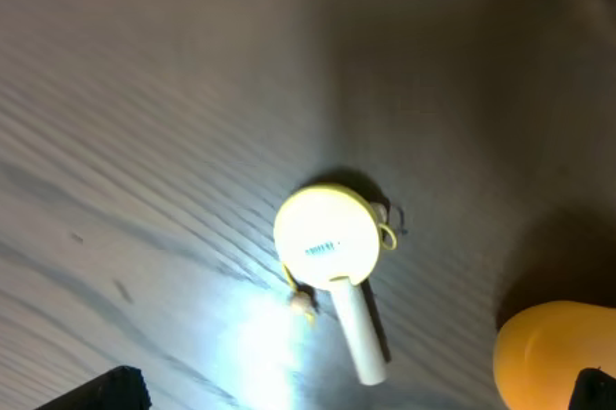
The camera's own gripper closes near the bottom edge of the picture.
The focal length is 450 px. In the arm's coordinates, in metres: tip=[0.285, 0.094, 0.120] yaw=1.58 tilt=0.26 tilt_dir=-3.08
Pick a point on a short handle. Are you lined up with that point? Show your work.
Short handle: at (350, 301)
Spot straight below the gripper: (353, 259)
Error right in the image ~ -0.001 m
Error up in the image ~ -0.023 m
Image right, in the arm's axes = (cos(yaw), sin(yaw)) = (cos(1.58), sin(1.58)) = (-0.009, 1.000)
Image up, in the arm's axes = (-sin(yaw), cos(yaw)) = (-1.000, -0.009)
Move = error right * image right + error up * image up = -0.001 * (-0.009, 1.000) + (-0.023) * (-1.000, -0.009) = (0.023, -0.001) m
New position = tip + move = (0.285, 0.094) + (0.023, -0.001) = (0.308, 0.093) m
Distance to move = sqrt(0.023**2 + (-0.001)**2) = 0.023 m
Lined up (within 0.02 m)? 0.023 >= 0.02, so no
